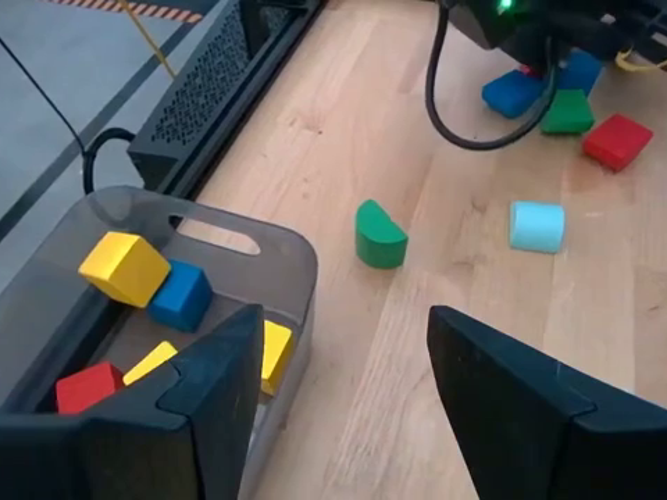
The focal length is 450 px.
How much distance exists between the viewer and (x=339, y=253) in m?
0.307

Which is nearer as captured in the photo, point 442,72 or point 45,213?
point 442,72

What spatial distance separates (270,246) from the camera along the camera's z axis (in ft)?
0.760

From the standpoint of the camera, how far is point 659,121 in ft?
1.204

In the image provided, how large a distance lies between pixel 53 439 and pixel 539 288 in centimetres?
29.5

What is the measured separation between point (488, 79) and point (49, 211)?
1.509 metres

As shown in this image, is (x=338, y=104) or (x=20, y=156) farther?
(x=20, y=156)

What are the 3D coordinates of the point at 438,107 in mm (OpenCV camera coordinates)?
(88, -120, 387)

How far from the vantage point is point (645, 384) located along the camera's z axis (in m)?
0.252

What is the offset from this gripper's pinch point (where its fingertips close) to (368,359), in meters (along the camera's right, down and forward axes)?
(0.017, 0.043, 0.154)

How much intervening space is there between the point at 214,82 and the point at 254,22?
1.391ft

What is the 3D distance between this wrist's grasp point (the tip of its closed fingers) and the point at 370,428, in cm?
15.3

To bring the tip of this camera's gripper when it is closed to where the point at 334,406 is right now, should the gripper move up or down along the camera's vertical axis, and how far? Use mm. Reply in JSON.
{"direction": "down", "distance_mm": 66}

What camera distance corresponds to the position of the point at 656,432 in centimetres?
4.7

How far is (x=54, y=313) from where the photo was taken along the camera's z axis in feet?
0.804

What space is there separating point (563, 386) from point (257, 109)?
1.219 feet

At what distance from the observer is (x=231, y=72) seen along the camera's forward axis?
87.8cm

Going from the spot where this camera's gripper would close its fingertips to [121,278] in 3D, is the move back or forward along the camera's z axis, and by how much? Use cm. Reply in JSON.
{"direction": "forward", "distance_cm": 12.1}

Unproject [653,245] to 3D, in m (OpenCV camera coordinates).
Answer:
(0.207, -0.003, 0.302)

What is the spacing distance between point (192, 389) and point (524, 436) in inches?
2.00

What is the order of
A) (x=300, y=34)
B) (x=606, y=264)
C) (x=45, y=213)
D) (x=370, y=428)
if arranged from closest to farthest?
(x=370, y=428), (x=606, y=264), (x=300, y=34), (x=45, y=213)

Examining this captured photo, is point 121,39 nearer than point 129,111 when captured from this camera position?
No

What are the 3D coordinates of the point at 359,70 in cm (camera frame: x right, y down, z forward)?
(2.3, -16.7, 42.0)

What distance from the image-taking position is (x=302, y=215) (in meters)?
0.326

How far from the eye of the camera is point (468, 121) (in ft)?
1.231

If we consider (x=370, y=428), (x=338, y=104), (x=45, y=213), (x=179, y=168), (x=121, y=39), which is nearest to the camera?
(x=370, y=428)

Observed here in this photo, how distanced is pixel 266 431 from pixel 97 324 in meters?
0.134
